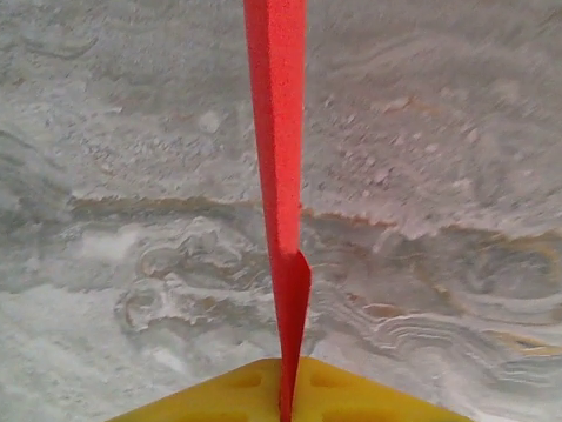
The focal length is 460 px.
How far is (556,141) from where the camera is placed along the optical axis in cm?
17.1

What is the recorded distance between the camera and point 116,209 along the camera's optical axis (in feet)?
0.758

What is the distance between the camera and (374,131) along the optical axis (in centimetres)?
19.1

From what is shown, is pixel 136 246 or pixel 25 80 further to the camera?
pixel 25 80

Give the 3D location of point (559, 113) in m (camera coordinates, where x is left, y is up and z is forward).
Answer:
(-0.103, 0.036, 0.170)

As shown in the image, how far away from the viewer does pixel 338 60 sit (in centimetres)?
19.6

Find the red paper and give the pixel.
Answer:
(276, 104)

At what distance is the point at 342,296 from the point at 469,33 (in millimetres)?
117

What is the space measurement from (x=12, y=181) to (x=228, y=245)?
135mm

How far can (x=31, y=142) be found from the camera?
24.8cm

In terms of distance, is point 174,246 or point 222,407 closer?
point 222,407

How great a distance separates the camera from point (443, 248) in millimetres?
184

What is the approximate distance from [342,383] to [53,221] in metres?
0.214

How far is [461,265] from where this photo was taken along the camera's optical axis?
0.182 m

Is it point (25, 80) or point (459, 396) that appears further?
point (25, 80)

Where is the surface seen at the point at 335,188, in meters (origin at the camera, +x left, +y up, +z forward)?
(-0.023, 0.009, 0.197)

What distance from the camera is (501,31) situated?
0.176 metres

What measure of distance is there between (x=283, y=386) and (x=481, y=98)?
0.490ft
